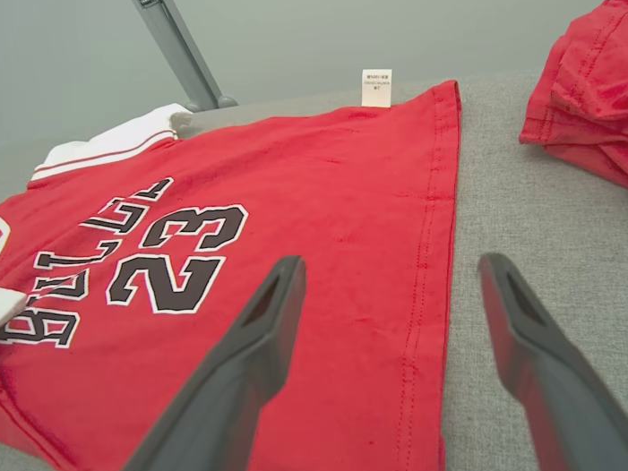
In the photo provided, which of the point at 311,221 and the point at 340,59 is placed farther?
the point at 340,59

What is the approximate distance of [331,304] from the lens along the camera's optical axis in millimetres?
232

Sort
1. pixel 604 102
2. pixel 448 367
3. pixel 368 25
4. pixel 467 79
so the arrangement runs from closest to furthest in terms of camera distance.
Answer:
1. pixel 448 367
2. pixel 604 102
3. pixel 467 79
4. pixel 368 25

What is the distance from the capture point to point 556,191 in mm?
238

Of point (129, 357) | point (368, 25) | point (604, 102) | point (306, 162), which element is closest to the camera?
point (604, 102)

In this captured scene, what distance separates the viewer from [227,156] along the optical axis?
363 millimetres

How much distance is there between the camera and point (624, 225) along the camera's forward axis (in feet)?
0.68

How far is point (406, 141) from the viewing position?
12.39 inches

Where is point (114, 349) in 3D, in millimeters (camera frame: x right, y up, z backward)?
(-111, -65, -265)

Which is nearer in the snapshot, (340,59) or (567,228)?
(567,228)

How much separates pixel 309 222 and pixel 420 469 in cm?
15.9

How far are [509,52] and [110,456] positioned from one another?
0.68 meters

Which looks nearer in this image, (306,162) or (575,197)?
(575,197)

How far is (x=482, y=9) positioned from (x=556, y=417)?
67.4cm

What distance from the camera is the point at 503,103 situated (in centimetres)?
32.8

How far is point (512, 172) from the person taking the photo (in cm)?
26.1

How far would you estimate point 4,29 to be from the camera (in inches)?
35.30

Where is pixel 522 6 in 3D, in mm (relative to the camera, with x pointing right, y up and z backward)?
(290, 320, -582)

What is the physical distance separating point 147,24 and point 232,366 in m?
0.86

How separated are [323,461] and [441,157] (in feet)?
0.64

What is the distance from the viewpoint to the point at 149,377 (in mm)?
245

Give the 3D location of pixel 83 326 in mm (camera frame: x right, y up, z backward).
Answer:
(-138, -55, -287)

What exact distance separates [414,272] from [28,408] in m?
0.22
